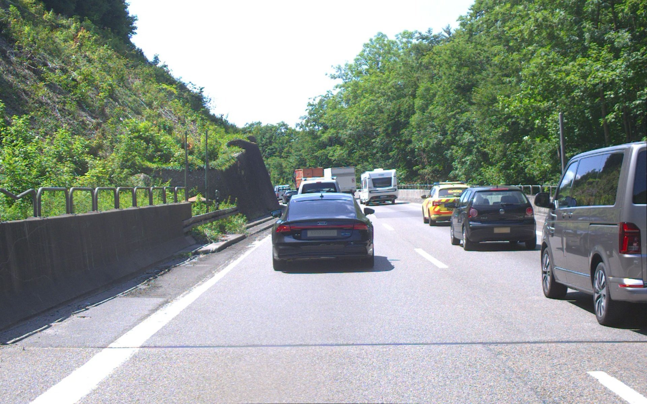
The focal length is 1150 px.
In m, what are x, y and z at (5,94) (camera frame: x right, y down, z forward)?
(-11.93, -3.87, 43.60)

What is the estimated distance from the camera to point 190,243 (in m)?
27.3

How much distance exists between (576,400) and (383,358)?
2450mm

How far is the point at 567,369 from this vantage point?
973cm

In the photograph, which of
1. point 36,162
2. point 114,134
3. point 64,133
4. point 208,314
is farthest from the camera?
point 114,134

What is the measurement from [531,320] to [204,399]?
5581mm

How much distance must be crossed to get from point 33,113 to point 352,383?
37.4m

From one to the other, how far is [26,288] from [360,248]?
7.71m

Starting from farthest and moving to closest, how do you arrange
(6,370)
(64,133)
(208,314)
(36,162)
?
(64,133) > (36,162) > (208,314) > (6,370)

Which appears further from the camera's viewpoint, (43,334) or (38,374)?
(43,334)

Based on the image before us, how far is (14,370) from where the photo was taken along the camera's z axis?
9.84m

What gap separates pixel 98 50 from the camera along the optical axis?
6549 cm

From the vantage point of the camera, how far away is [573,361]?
10139 mm

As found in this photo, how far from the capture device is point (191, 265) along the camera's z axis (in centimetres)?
2351

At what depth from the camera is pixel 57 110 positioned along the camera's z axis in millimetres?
46706

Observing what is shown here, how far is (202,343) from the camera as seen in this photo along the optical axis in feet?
37.6

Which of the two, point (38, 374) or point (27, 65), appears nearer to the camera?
point (38, 374)

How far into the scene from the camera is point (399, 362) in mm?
10191

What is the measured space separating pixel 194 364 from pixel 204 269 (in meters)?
12.3

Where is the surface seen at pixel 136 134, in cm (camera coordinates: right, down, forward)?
(-766, -263, 4802)

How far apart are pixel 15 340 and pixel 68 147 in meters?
29.5

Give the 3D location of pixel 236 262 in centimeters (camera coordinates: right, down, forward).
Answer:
(-179, 136, 2437)

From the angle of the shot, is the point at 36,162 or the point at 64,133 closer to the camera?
the point at 36,162
